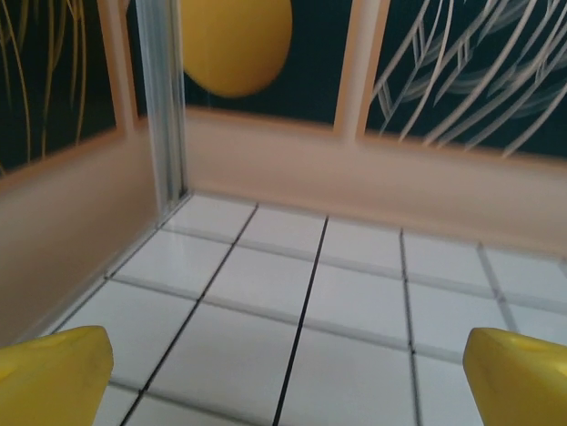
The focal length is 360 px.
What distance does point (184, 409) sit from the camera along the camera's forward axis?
255 mm

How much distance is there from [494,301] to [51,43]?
0.508 metres

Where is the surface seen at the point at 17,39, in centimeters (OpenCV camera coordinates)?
(-22.1, -14.5, 29.7)

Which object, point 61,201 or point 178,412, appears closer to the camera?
point 178,412

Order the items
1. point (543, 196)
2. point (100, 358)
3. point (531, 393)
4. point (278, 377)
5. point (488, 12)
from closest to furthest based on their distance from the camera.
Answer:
point (531, 393) → point (100, 358) → point (278, 377) → point (488, 12) → point (543, 196)

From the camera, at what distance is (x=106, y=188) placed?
0.429 m

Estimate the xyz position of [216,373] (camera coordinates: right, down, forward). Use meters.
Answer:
(-0.053, 0.126, 0.282)

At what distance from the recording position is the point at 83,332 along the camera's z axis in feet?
0.279

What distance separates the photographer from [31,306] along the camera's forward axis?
1.065ft

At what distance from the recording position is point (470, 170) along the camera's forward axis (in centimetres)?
47.0

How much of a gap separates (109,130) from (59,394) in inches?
16.04

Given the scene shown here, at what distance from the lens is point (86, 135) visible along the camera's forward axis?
0.390 m

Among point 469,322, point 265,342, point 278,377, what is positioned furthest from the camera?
point 469,322

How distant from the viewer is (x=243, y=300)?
353 millimetres

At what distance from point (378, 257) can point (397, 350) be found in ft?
0.451

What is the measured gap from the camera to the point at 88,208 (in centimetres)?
40.1

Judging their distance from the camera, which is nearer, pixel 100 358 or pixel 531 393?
pixel 531 393

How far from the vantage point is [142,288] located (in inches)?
14.00

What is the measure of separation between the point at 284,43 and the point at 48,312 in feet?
1.296

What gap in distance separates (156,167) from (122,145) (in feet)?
0.284

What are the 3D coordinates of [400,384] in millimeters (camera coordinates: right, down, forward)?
(94, 137, 286)

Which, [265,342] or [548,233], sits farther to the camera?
[548,233]

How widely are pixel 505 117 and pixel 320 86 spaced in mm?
228
